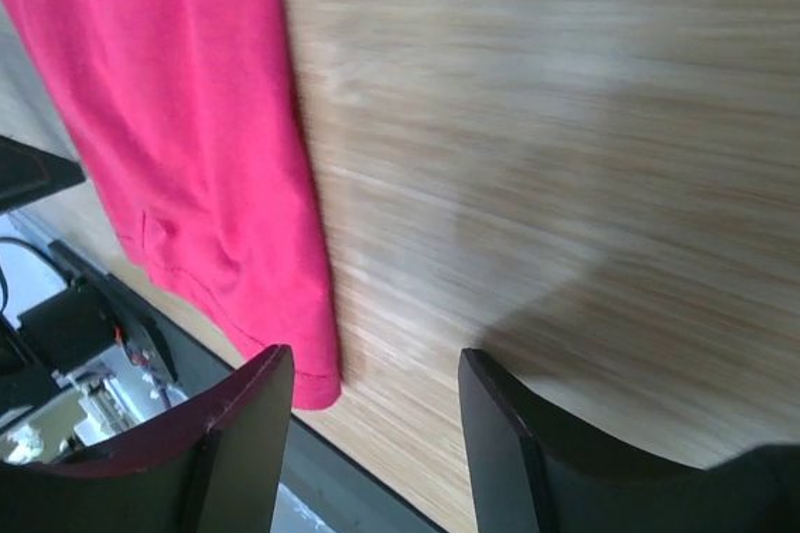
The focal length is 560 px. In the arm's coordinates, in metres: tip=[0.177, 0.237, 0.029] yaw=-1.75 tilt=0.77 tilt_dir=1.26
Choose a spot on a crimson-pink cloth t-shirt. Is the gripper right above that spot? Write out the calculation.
Crimson-pink cloth t-shirt: at (157, 51)
Going straight down, the gripper lands at: (422, 319)
Gap right in the image ≈ -0.098 m
Gap up in the image ≈ 0.052 m
Image right, in the arm's axes = (cos(yaw), sin(yaw)) = (cos(-1.75), sin(-1.75)) = (-0.178, -0.984)
Image up, in the arm's axes = (-sin(yaw), cos(yaw)) = (0.984, -0.178)
Move = gap right · image right + gap up · image up = -0.098 · (-0.178, -0.984) + 0.052 · (0.984, -0.178) = (0.069, 0.087) m
Goal = tip + move = (0.177, 0.237) + (0.069, 0.087) = (0.246, 0.324) m
Length of the move = √(0.069² + 0.087²) = 0.111 m
Lined up (within 0.02 m)? 0.111 ≥ 0.02, so no
